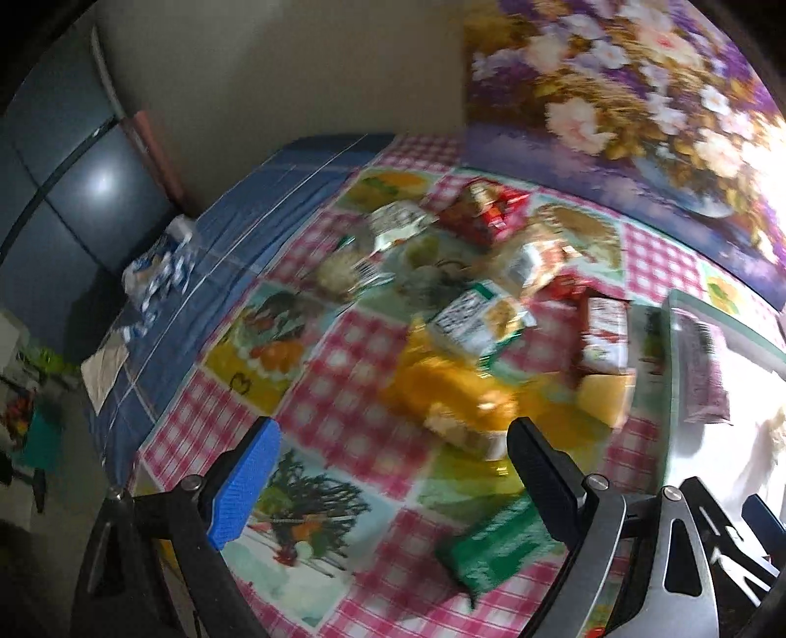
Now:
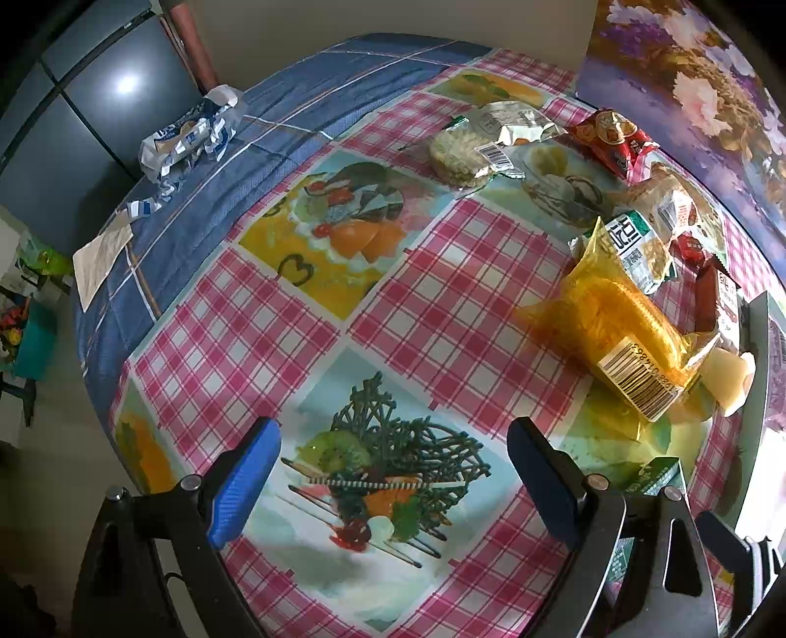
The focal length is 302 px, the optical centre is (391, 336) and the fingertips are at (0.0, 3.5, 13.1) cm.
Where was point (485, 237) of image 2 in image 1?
[360, 340]
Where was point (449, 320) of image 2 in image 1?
[334, 407]
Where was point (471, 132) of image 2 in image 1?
[350, 251]
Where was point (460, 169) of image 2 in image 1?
[338, 290]
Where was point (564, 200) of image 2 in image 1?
[430, 287]
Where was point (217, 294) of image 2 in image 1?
[194, 402]
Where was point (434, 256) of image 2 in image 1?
[323, 363]
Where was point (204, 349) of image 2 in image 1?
[190, 441]
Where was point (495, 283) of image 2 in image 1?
[365, 375]
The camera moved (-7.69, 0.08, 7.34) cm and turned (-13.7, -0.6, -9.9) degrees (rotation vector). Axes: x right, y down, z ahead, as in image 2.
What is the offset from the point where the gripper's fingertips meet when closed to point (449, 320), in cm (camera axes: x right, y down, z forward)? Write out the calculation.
In image 1: (334, 407)
Lens distortion: small
Without the rotation = (334, 407) rotated by (13.7, 0.6, 9.9) degrees = (334, 324)
Parallax in x = 334 - 449 = -115 px
Pixels from centre = 334 - 391 = -57 px
Depth = (focal length · move right - pixels from centre · move ahead) / parallax = (302 · (-7.69) - (-57) · 7.34) / (-115) = (-2322.38 - (-418.38)) / (-115) = -1904 / (-115) = 16.6 cm
Right of the camera = (x - centre x) · depth / focal length = (449 - 391) · 16.6 / 302 = 3.2 cm
Down from the camera = (y - centre y) · depth / focal length = (320 - 336) · 16.6 / 302 = -0.9 cm
From the fingertips = (right, down, depth) - fingertips = (3.2, -0.9, 16.6) - (0.0, 3.5, 13.1) = (3.2, -4.4, 3.5) cm
Between the fingers? no
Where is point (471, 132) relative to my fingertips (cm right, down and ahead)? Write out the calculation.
In image 1: (350, 251)
Lens distortion: too large to triangulate
Depth ≈ 18.3 cm
Right of the camera ≈ 6.0 cm
Down from the camera ≈ -15.4 cm
From the fingertips = (right, down, depth) - fingertips = (6.0, -15.4, 18.3) - (0.0, 3.5, 13.1) = (6.0, -18.9, 5.2) cm
Between the fingers? no
